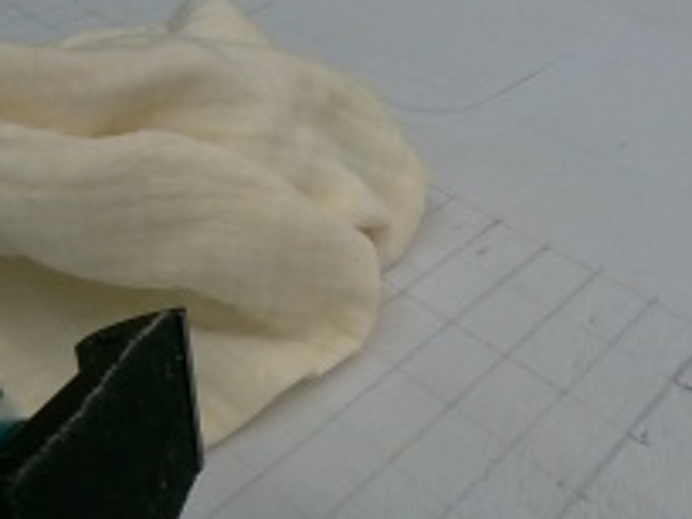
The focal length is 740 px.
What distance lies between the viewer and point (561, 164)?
10.62 inches

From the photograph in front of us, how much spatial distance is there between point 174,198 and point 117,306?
4.4cm

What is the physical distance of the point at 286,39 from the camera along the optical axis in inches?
14.19

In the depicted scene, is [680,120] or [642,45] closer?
[680,120]

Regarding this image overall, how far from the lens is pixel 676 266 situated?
22.3 centimetres

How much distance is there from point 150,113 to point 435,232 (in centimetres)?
9.5

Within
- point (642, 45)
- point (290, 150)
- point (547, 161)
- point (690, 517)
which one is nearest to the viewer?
point (690, 517)

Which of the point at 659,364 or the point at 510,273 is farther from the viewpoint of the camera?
the point at 510,273

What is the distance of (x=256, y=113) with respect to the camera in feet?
0.678

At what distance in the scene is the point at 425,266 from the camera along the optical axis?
0.749 feet

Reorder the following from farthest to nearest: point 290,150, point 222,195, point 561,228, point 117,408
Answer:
point 561,228 > point 290,150 > point 222,195 > point 117,408

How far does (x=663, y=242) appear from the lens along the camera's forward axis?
233mm

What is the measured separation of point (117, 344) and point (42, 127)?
12.3 cm

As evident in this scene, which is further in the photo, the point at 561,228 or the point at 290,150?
the point at 561,228

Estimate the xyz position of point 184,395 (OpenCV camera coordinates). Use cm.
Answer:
(-2.1, 1.8, 10.1)

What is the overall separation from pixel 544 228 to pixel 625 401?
0.075 metres

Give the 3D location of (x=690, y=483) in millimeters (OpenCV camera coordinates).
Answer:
(81, 53, 163)

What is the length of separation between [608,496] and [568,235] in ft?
0.323

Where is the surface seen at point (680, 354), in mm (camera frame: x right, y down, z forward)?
(92, 26, 195)

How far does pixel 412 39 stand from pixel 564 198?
5.50 inches

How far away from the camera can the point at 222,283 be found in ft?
0.622

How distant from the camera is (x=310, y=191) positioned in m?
0.215

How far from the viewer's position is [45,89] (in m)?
0.193
